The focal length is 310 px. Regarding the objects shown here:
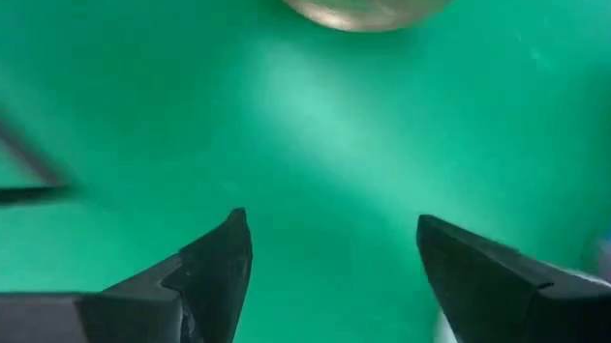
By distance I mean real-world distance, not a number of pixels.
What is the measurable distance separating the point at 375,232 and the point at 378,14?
0.117 meters

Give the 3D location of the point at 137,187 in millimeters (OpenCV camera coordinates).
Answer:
(-88, 9, 164)

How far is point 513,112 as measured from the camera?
169 mm

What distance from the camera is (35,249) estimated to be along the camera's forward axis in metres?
0.162

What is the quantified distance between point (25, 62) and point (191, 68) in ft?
0.287

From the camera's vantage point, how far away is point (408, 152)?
0.545 feet

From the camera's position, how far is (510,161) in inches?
6.57

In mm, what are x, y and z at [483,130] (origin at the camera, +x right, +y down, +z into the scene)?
(96, -22, 168)

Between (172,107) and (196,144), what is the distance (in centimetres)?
2.3

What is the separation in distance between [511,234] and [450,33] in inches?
4.47

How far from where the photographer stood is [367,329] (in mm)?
166

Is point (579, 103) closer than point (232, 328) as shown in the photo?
No

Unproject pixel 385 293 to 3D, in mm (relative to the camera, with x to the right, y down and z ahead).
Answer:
(43, 65, 166)

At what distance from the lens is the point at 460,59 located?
169mm

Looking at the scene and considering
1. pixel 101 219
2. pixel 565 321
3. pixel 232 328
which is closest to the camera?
pixel 565 321

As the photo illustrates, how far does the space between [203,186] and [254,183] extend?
0.026 m

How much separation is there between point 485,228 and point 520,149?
0.047 metres

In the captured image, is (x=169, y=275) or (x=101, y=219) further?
(x=101, y=219)

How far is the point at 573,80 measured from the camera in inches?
6.67

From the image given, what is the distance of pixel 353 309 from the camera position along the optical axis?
0.166 meters

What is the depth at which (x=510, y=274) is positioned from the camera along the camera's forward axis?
0.064 metres

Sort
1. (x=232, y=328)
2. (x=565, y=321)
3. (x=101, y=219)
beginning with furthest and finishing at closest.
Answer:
1. (x=101, y=219)
2. (x=232, y=328)
3. (x=565, y=321)

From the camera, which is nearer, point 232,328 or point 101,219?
point 232,328
